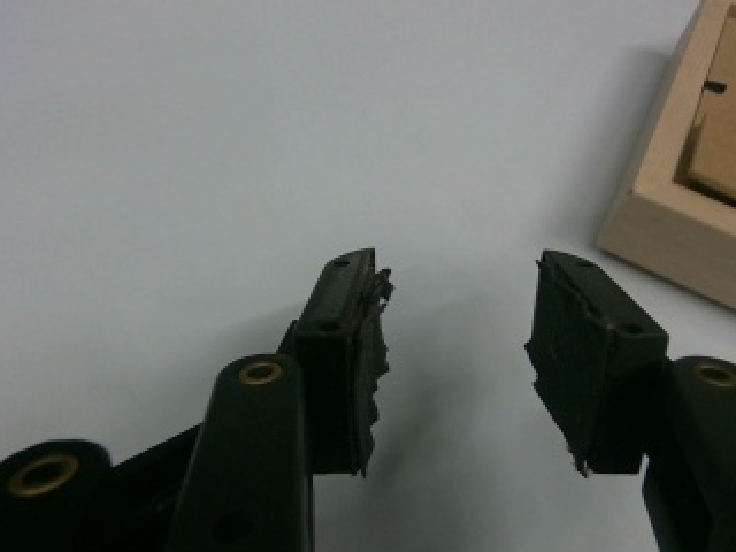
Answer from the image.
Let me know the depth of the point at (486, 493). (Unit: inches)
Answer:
roughly 4.6 in
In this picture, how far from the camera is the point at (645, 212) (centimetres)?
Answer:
roughly 12.9 cm
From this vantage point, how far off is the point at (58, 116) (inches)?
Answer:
roughly 7.2 in
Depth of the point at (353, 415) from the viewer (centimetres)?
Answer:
roughly 7.8 cm
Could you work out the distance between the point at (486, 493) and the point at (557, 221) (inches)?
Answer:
roughly 3.4 in
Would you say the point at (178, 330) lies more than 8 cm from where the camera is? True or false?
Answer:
true
